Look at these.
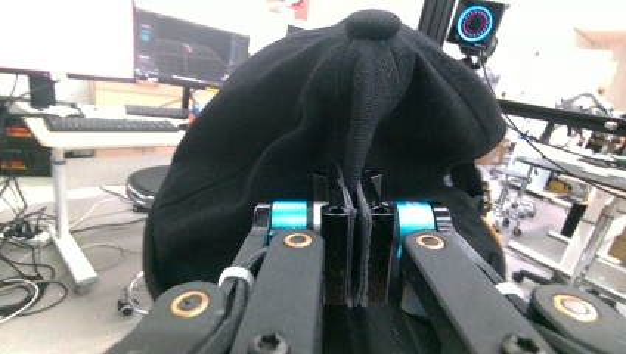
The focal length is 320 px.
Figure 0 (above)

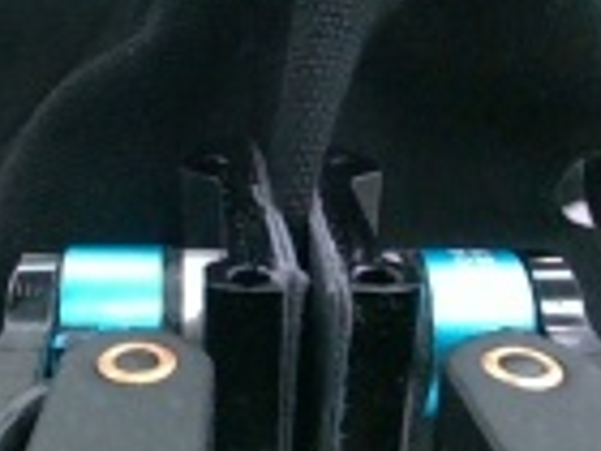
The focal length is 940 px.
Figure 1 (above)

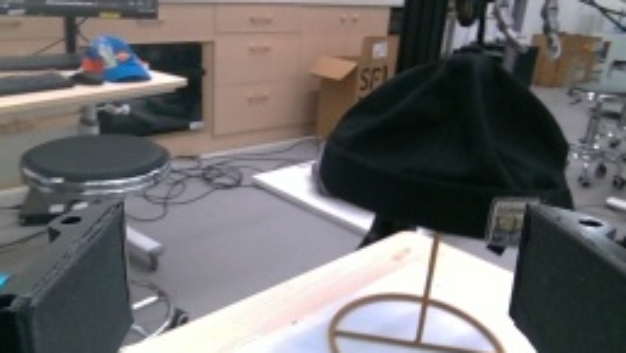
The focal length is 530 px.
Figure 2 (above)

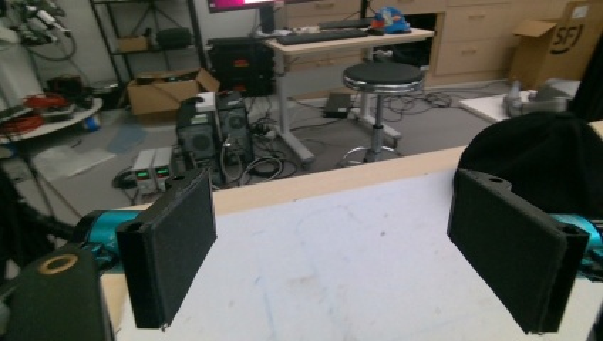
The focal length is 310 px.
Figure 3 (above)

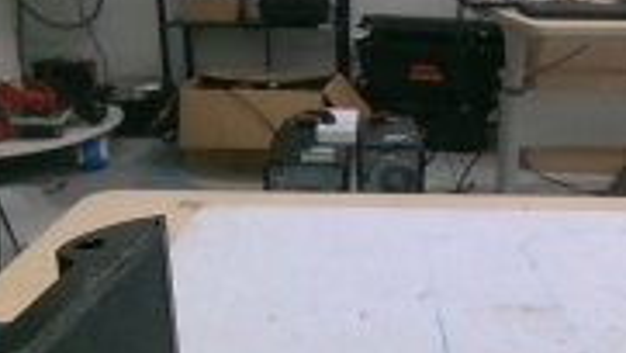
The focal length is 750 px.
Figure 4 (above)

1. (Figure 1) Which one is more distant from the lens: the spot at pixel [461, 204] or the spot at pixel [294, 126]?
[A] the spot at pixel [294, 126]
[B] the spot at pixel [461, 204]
[B]
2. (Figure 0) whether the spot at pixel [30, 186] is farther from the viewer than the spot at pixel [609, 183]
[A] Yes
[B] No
[A]
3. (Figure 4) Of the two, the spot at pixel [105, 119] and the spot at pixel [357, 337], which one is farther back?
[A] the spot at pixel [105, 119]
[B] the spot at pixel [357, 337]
[A]
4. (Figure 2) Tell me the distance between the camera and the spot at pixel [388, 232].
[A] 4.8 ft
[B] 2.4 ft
[A]
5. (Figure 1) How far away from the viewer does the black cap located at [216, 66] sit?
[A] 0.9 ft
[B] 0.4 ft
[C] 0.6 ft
[B]
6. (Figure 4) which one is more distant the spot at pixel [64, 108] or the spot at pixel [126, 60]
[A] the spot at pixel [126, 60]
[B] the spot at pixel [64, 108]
[A]
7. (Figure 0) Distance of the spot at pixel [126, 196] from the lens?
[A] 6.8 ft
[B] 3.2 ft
[A]
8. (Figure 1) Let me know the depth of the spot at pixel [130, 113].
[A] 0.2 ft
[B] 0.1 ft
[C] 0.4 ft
[C]
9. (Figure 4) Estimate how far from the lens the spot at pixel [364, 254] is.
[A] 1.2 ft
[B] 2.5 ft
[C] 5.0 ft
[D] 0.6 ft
[A]
